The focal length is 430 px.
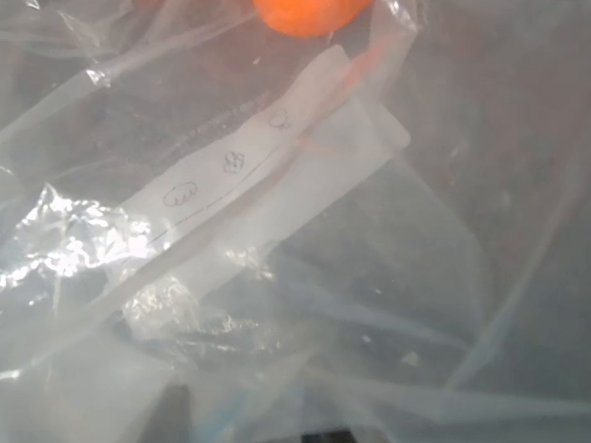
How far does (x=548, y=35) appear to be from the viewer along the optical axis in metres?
0.185

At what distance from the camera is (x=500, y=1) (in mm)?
189

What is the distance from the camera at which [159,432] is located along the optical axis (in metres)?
0.088

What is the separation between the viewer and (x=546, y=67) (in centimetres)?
18.2
